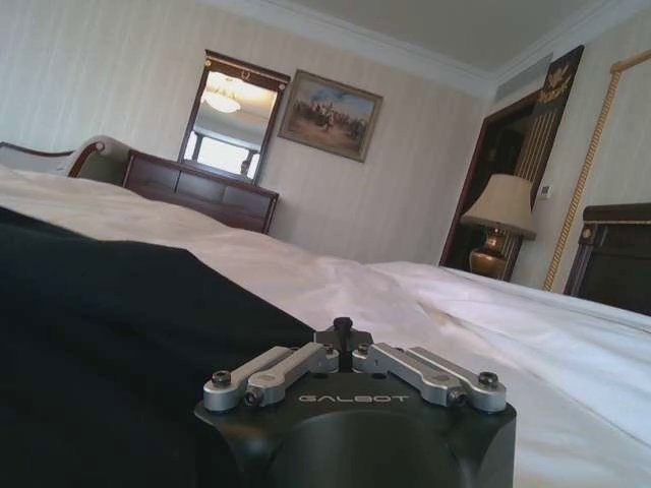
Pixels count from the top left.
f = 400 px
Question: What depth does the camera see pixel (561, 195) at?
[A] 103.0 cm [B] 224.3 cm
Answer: B

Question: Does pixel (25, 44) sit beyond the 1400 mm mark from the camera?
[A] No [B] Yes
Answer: B

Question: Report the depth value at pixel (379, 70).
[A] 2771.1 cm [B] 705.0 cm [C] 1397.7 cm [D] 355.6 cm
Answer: D

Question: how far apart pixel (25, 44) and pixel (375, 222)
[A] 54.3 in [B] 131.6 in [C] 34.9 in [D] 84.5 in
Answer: B

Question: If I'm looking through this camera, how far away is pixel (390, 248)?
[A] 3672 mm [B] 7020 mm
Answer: A

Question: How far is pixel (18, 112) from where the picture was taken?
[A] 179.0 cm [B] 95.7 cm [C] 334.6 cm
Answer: C

